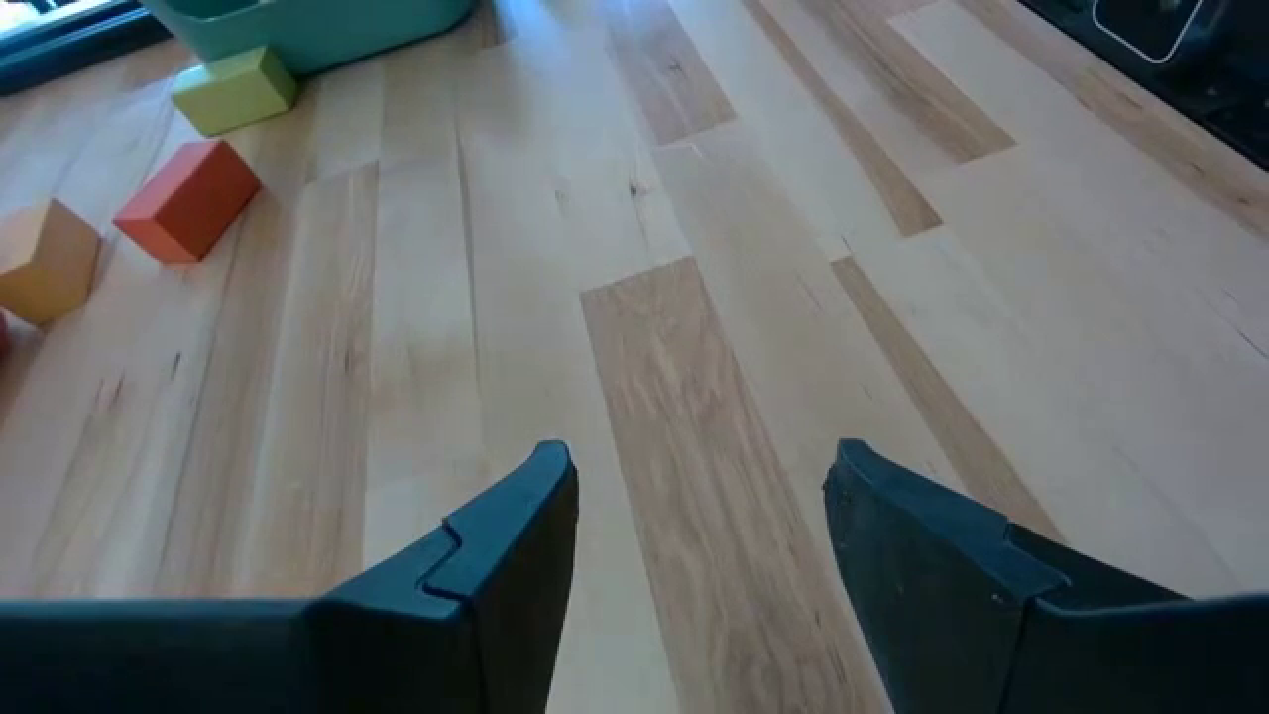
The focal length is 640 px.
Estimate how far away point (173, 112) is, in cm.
44.4
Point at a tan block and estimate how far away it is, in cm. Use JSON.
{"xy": [50, 240], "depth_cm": 32.3}
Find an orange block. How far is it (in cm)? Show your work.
Pixel: (183, 209)
Endpoints: (146, 249), (237, 155)
Apparent size = √((237 - 146)² + (249 - 155)²) = 131 px
True size ≈ 6.7 cm
Depth = focal length · true size / apparent size = 640 · 6.7 / 131 = 32.7 cm
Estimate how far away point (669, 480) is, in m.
0.197
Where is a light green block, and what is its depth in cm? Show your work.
Pixel: (230, 92)
Endpoints: (180, 109), (287, 73)
Apparent size = √((287 - 180)² + (109 - 73)²) = 113 px
True size ≈ 6.8 cm
Depth = focal length · true size / apparent size = 640 · 6.8 / 113 = 38.5 cm
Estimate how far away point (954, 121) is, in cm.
26.2
